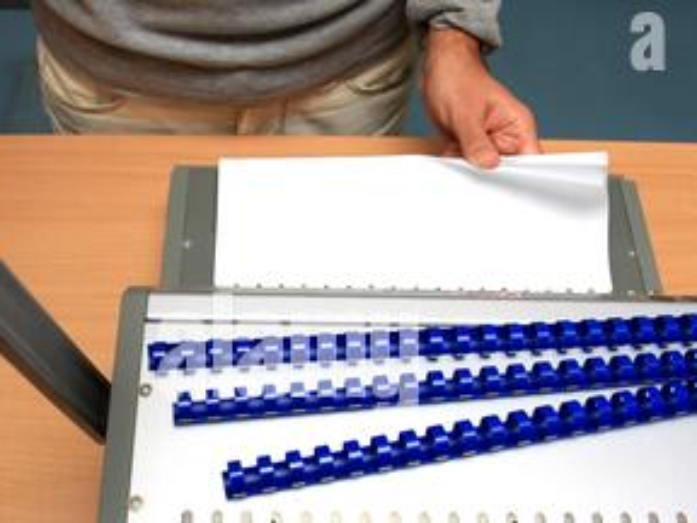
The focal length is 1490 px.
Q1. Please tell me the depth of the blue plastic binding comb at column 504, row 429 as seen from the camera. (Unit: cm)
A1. I'd estimate 87.7 centimeters.

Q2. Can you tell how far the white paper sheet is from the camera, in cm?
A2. 104.3 centimeters, roughly.

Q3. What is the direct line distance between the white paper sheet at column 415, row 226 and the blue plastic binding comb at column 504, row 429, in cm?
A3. About 21.8 centimeters.

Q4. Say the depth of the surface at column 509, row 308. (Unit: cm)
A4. The camera is 93.9 centimeters from the surface at column 509, row 308.

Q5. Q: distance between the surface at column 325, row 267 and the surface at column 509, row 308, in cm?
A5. Around 14.5 centimeters.

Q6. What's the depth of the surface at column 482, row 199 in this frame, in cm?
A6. I'd say 105.0 centimeters.

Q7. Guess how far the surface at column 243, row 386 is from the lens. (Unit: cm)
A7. Close to 89.1 centimeters.

